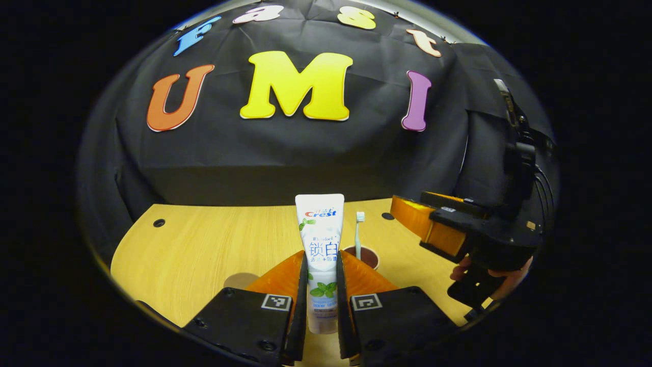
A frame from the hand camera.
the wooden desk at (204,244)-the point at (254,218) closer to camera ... the wooden desk at (204,244)
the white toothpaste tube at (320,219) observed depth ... 4.9 inches
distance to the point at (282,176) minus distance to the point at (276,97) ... 5.6 inches
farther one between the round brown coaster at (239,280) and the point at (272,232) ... the point at (272,232)
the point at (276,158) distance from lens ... 21.8 inches
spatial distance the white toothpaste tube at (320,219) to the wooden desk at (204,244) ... 16.6 inches
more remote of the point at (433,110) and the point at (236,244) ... the point at (433,110)
